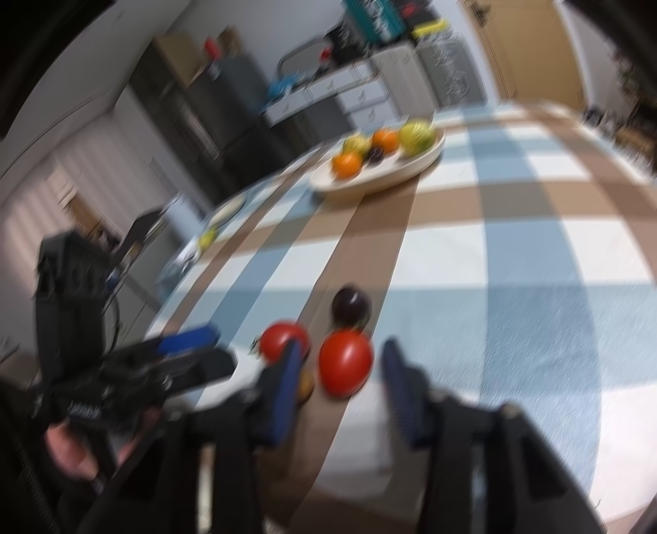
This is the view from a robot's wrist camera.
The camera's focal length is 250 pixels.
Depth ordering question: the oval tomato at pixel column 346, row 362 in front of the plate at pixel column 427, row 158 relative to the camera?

yes

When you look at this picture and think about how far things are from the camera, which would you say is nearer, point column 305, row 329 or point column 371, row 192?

point column 305, row 329

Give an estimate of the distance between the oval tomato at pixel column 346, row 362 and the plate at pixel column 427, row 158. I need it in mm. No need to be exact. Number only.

228

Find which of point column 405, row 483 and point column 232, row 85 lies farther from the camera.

point column 232, row 85

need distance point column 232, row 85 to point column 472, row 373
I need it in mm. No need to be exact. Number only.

2386

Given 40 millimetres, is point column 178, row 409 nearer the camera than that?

no

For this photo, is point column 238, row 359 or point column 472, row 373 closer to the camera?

point column 472, row 373

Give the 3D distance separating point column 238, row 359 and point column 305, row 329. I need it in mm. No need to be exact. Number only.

66

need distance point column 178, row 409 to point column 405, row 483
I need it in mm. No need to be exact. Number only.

97

